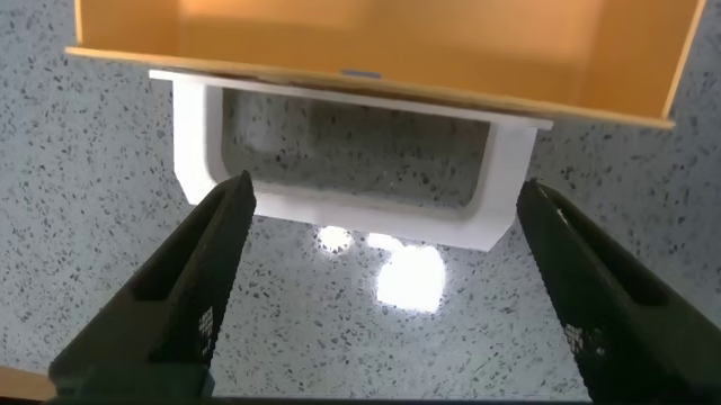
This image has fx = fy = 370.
between point (71, 332) and point (288, 27) which is further from camera
Tell me briefly. Answer: The farther one is point (71, 332).
Range to point (540, 105)? Tell me briefly. Answer: The depth is 10.4 centimetres.
What is the depth value of point (465, 24)? Tell me briefly. Answer: Depth: 16.4 centimetres.
Judging from the image, how far is point (540, 105) from point (275, 335)? Tell me briefly. Answer: Around 18.2 centimetres.
